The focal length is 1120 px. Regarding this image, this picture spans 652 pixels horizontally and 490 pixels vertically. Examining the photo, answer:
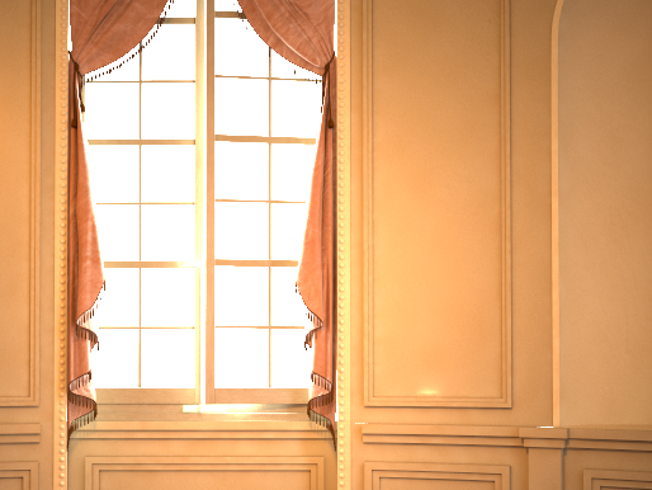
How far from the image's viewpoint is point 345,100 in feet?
18.1

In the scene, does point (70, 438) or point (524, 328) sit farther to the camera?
point (70, 438)

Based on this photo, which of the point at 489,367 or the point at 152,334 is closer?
the point at 489,367

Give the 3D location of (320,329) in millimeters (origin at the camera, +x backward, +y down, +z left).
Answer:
(-5376, 405, 28)

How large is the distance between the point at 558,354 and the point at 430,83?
4.65 ft

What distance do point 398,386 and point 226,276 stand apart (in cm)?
102

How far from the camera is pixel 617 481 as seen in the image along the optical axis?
4.90 m

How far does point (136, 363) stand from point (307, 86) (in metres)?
1.65

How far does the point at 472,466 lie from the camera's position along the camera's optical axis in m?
5.17

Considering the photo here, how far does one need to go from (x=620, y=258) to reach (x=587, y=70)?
2.92 ft

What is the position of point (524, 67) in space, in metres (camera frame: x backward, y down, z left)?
(-5.30, -0.80, -0.91)

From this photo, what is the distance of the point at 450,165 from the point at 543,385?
1.11 meters

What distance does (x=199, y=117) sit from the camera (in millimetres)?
5745

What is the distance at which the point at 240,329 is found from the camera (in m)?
5.58

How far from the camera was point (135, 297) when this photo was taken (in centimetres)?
565

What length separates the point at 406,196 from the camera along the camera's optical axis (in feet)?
17.8

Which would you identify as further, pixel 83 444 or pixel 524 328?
pixel 83 444

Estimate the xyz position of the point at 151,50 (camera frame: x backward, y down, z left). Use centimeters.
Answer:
(-579, -99, 89)

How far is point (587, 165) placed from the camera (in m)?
5.36

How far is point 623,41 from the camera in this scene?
215 inches

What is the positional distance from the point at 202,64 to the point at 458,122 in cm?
135
